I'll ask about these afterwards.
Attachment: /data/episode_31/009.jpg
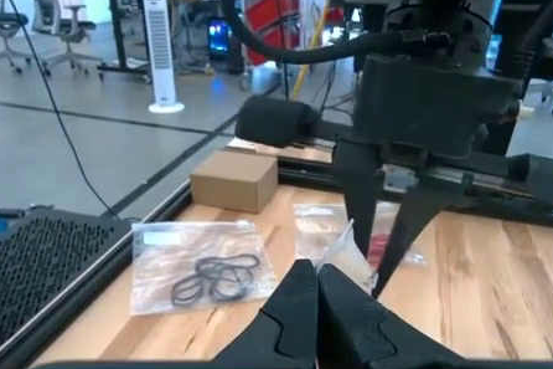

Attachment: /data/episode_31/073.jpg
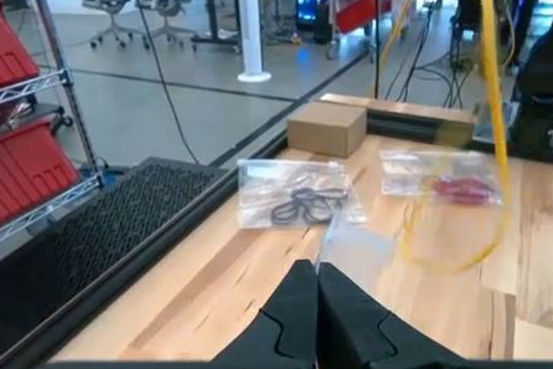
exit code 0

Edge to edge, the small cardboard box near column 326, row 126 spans 0.136 meters.
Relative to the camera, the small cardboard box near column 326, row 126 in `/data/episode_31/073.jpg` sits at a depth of 0.641 meters.
